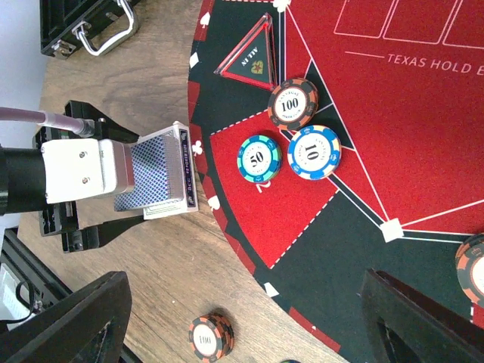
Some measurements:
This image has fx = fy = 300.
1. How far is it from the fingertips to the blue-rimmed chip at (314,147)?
approximately 14.6 centimetres
